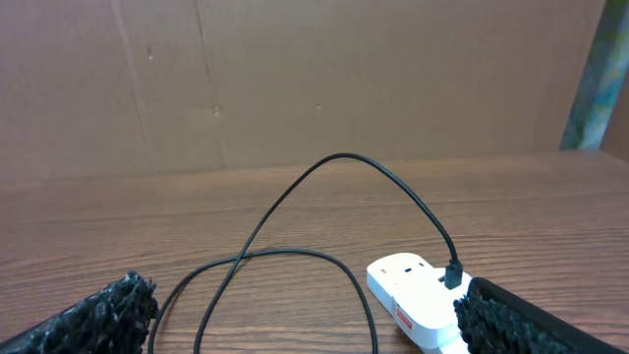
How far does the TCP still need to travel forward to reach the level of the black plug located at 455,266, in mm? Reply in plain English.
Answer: 126 millimeters in the pointing direction.
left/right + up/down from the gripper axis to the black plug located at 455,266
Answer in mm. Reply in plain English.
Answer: Move 112 millimeters to the right and 98 millimeters down.
